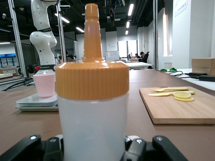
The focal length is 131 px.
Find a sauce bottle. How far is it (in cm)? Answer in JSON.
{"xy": [92, 100], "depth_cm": 7.6}
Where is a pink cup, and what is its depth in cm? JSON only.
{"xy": [44, 84], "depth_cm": 47.0}
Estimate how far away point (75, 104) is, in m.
0.077
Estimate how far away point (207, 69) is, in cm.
91.8
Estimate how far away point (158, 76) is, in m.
1.035
